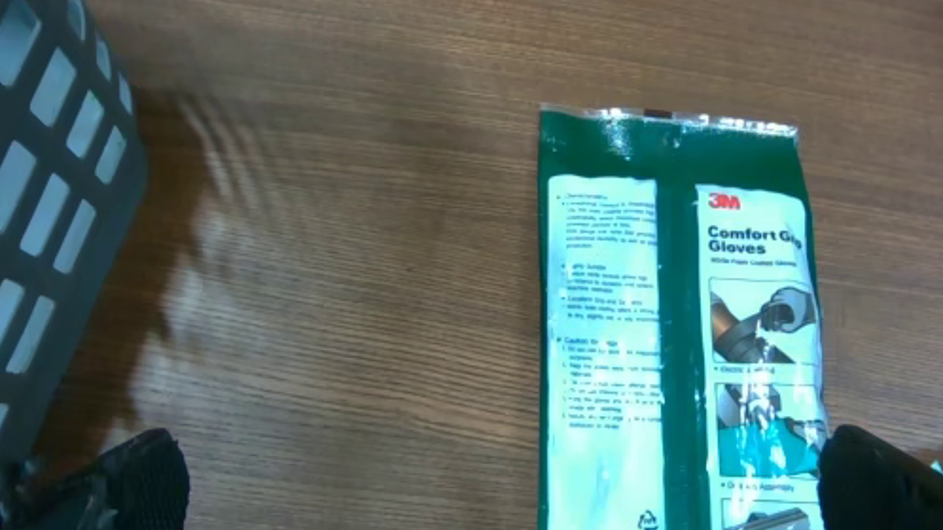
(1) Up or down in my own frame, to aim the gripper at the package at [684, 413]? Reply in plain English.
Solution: Move down.
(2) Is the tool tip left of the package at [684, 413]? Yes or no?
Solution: Yes.
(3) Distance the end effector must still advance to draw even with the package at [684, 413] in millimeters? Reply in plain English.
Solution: 132 mm along the approach axis.
